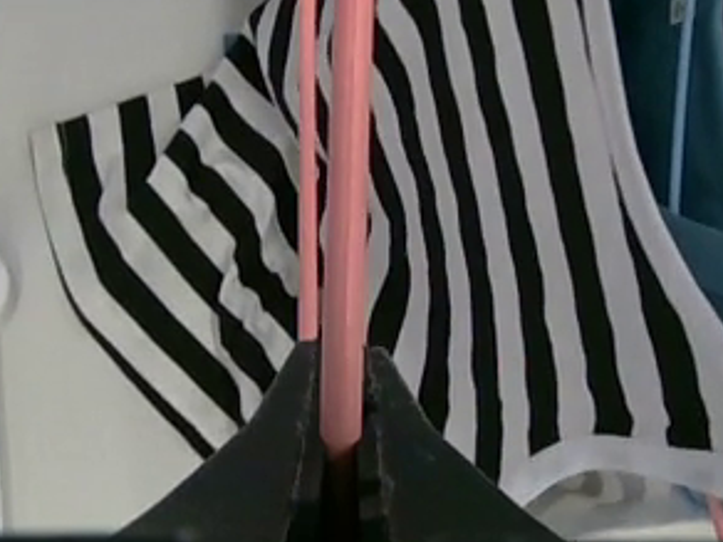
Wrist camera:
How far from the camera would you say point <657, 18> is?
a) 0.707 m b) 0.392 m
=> b
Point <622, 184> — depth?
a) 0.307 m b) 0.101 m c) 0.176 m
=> a
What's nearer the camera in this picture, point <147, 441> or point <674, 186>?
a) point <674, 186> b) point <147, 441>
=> a
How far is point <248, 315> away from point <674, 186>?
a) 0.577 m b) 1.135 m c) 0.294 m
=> c
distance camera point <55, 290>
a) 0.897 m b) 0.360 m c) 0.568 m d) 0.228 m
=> c
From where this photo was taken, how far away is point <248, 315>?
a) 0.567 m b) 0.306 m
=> a
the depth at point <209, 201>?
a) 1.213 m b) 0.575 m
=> b
